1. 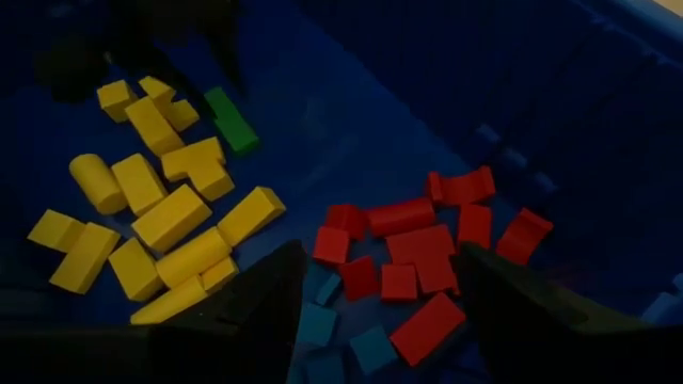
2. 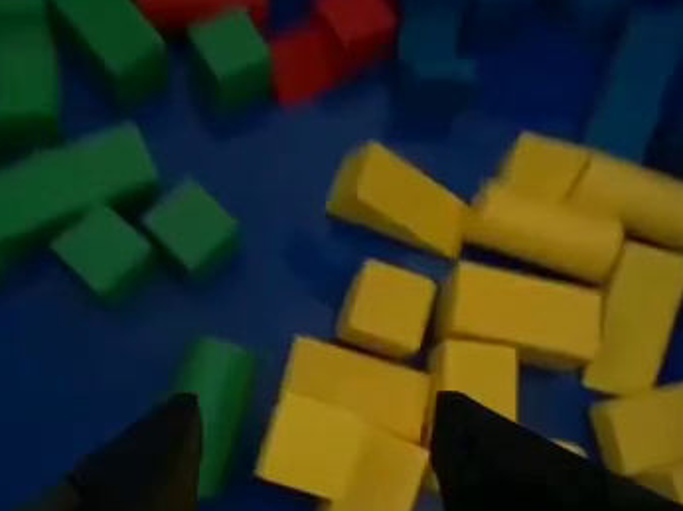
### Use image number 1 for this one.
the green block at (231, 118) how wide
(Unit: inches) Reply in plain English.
Roughly 1.1 inches.

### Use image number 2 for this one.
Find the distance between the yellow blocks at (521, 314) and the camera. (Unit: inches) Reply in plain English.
Close to 10.3 inches.

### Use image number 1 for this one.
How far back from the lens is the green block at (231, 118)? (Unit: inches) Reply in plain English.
Estimated at 15.0 inches.

